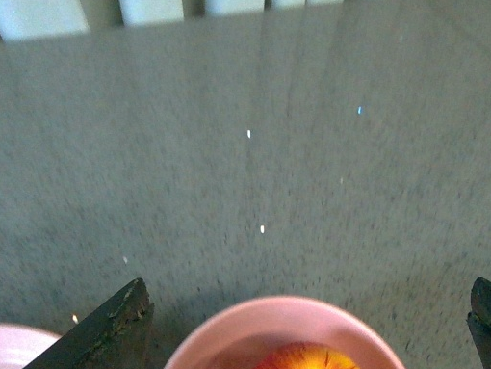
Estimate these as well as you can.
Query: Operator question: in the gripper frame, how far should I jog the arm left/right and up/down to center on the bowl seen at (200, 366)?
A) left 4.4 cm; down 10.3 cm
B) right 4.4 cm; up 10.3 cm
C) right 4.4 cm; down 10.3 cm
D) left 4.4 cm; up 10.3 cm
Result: A
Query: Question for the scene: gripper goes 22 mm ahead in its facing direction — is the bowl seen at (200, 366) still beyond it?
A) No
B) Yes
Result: B
